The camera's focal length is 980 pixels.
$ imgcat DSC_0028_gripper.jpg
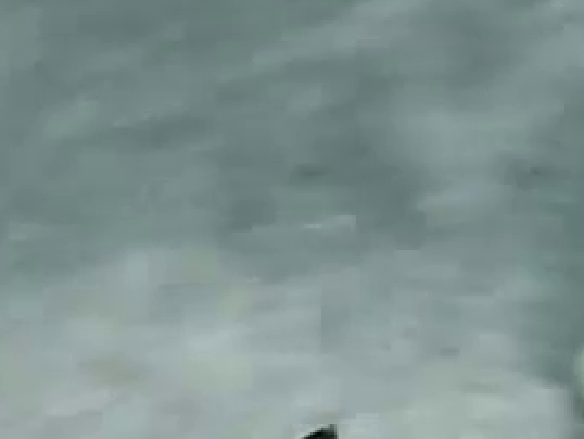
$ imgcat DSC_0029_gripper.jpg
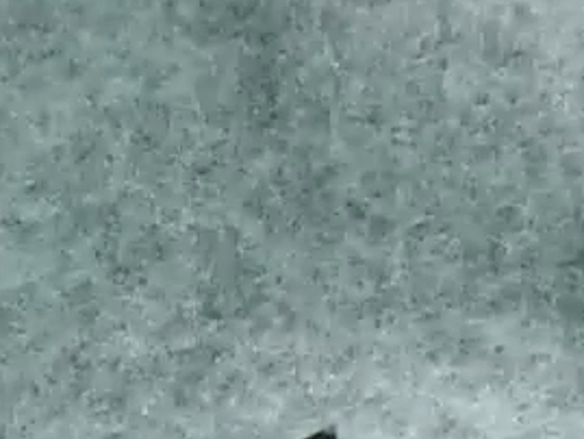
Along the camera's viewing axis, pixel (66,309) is 151mm out.
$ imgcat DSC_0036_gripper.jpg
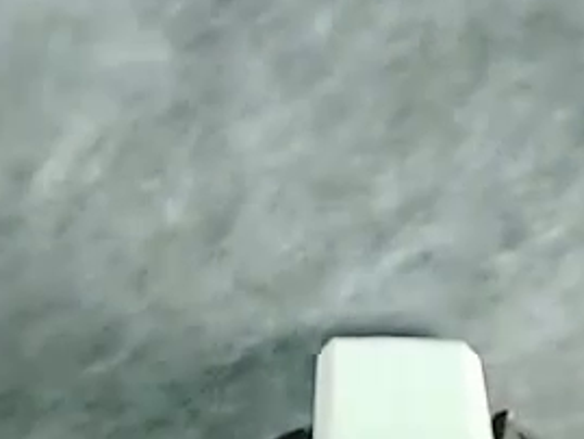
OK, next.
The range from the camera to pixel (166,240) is 120mm.
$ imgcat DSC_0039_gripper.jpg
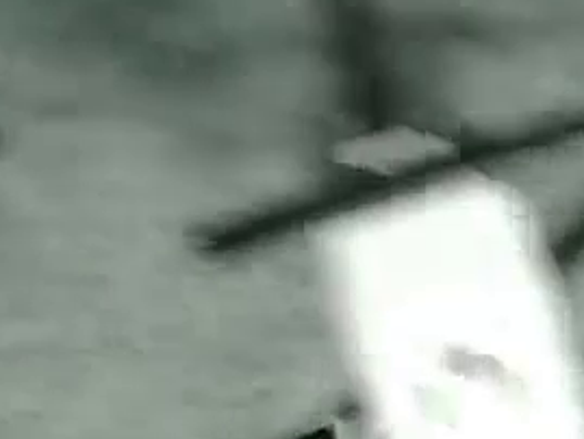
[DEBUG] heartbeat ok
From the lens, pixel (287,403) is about 164mm away.
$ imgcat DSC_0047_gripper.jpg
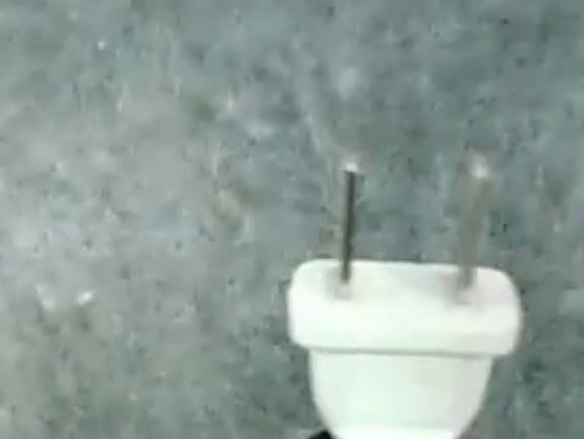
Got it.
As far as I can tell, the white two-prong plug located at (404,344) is 113mm from the camera.
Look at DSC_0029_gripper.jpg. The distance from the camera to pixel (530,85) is 130mm.
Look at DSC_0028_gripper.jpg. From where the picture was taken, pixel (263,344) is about 167mm away.
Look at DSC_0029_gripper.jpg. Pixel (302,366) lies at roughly 142mm from the camera.
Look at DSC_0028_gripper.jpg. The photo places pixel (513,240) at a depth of 159mm.
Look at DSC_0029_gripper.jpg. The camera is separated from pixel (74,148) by 148mm.
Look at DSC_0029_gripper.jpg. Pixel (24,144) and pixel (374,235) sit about 53mm from each other.
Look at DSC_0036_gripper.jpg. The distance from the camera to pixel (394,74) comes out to 111mm.
